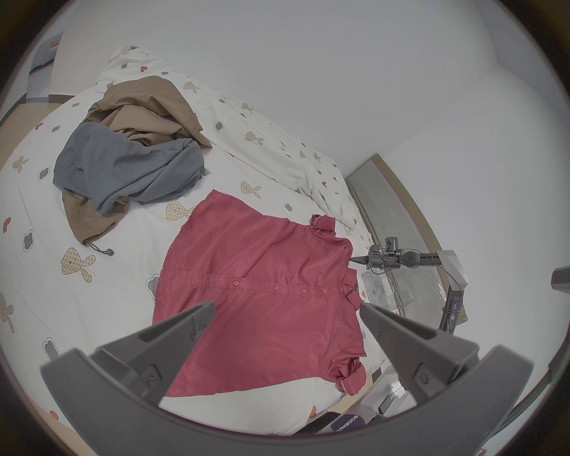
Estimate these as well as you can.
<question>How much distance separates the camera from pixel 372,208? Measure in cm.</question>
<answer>Approximately 119.3 centimeters.</answer>
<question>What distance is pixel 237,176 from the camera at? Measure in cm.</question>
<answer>Approximately 51.3 centimeters.</answer>
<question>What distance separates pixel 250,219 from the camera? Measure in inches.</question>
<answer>Approximately 17.2 inches.</answer>
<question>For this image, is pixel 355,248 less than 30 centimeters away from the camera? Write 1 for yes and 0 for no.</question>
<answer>0</answer>
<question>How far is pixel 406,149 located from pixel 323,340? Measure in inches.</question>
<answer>Approximately 65.5 inches.</answer>
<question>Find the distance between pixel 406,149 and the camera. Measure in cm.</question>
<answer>Approximately 111.1 centimeters.</answer>
